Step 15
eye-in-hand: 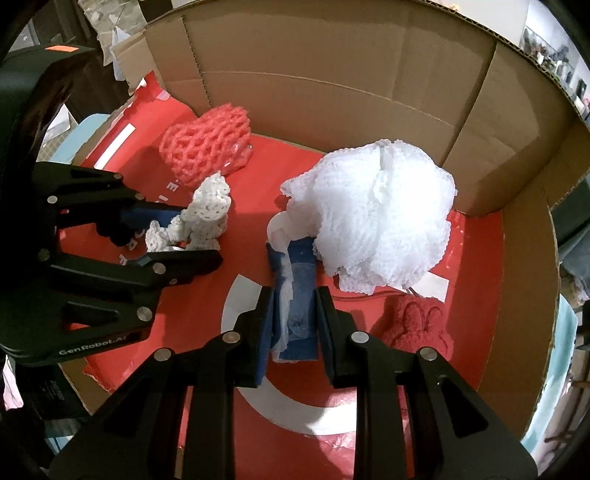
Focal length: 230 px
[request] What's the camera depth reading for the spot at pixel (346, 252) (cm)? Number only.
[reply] 10.2
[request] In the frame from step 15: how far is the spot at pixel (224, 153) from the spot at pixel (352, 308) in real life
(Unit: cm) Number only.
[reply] 13.7
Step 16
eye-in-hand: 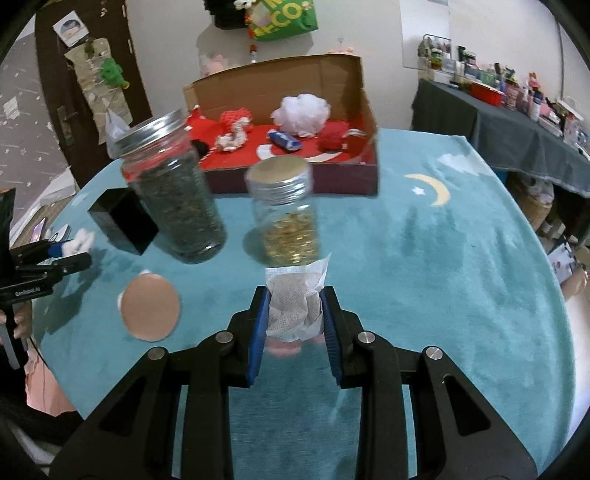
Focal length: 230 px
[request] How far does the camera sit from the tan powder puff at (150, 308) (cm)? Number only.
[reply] 14.1
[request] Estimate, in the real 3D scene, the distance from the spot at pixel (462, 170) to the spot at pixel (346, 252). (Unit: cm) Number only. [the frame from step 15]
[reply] 10.9
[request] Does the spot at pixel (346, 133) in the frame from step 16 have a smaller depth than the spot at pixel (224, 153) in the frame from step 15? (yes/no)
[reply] no
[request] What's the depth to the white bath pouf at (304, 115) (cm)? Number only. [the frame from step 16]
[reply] 32.6
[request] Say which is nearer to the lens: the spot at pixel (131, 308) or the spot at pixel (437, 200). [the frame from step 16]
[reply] spot at pixel (131, 308)
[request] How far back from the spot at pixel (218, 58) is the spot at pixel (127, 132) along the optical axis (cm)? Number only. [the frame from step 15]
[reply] 3.5
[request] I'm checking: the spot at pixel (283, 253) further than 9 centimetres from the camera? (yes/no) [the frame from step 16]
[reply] yes
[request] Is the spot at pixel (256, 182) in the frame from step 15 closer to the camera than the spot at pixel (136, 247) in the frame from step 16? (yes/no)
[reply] yes
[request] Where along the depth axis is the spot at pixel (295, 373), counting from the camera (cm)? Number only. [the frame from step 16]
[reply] 11.8
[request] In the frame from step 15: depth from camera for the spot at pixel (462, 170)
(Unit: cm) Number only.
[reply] 12.1
